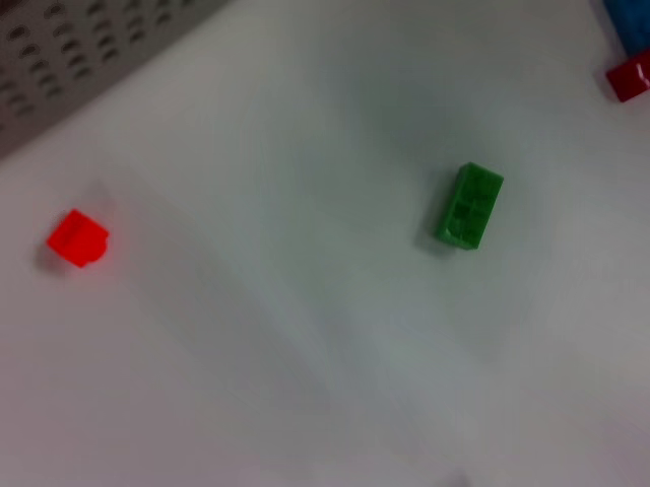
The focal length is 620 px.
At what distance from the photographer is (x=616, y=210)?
0.886 feet

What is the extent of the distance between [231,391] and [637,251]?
7.17 inches

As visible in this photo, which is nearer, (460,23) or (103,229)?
(103,229)

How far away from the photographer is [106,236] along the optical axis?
0.215m

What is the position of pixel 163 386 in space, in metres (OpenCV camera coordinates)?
(-0.056, 0.050, 0.224)

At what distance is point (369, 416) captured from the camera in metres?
0.238

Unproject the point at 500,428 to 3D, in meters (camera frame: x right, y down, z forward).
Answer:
(0.072, 0.073, 0.249)

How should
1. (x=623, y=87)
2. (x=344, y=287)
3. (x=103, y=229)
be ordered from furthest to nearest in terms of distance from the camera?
1. (x=623, y=87)
2. (x=344, y=287)
3. (x=103, y=229)

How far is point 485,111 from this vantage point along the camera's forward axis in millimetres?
261

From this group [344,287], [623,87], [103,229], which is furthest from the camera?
[623,87]

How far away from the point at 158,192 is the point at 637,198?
20.3 centimetres

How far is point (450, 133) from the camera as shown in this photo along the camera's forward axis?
0.843 ft

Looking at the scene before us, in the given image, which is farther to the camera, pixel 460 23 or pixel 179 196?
pixel 460 23

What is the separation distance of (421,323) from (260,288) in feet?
0.217

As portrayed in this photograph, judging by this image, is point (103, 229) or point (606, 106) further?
point (606, 106)

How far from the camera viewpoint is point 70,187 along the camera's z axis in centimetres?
22.3

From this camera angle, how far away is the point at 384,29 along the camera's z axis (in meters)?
0.255

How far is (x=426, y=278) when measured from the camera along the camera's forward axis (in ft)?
0.815

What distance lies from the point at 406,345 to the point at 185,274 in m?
0.090

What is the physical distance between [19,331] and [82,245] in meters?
0.038

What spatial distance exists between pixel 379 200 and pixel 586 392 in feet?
0.386

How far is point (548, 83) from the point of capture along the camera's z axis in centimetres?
26.9

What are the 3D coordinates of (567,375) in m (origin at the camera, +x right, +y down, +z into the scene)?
(0.102, 0.053, 0.258)
